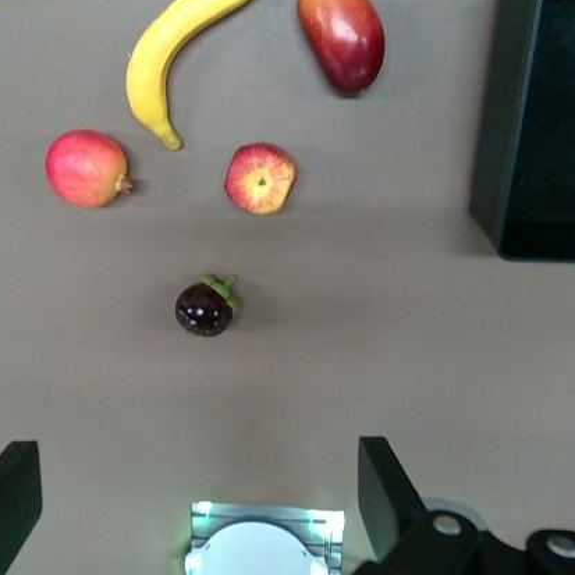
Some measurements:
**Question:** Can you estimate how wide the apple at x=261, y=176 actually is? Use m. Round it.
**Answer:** The apple at x=261, y=176 measures 0.06 m across.

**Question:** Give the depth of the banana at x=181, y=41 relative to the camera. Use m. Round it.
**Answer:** The banana at x=181, y=41 sits 0.50 m from the camera.

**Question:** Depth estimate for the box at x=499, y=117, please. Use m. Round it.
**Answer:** The estimated depth of the box at x=499, y=117 from the camera is 0.46 m.

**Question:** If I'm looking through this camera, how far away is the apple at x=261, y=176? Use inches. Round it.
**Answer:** The z-distance from the camera to the apple at x=261, y=176 is 20 in.

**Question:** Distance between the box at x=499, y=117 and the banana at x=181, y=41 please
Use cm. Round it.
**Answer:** The segment joining the box at x=499, y=117 and the banana at x=181, y=41 has a length of 29 cm.

